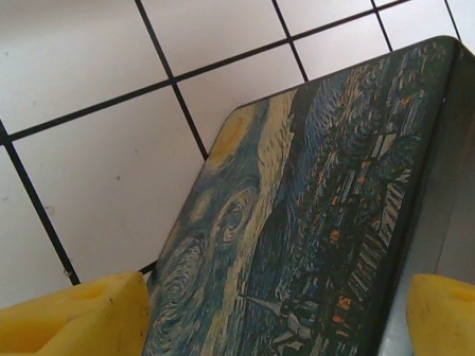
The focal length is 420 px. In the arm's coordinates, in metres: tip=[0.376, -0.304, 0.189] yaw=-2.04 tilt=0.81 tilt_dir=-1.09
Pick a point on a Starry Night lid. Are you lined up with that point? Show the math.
Starry Night lid: at (277, 261)
Going straight down, the gripper lands at: (118, 243)
Gap right in the picture ≈ 0.034 m
Gap up in the picture ≈ 0.000 m
Picture right, in the arm's axes = (cos(yaw), sin(yaw)) = (cos(-2.04), sin(-2.04)) = (-0.452, -0.892)
Picture up, in the arm's axes = (-sin(yaw), cos(yaw)) = (0.892, -0.452)
Move = gap right · picture right + gap up · picture up = 0.034 · (-0.452, -0.892) + 0.000 · (0.892, -0.452) = (-0.015, -0.030) m
Target = tip + move = (0.376, -0.304) + (-0.015, -0.030) = (0.361, -0.334) m
Length of the move = √((-0.015)² + (-0.030)²) = 0.034 m
Lined up (within 0.02 m)? 0.034 ≥ 0.02, so no
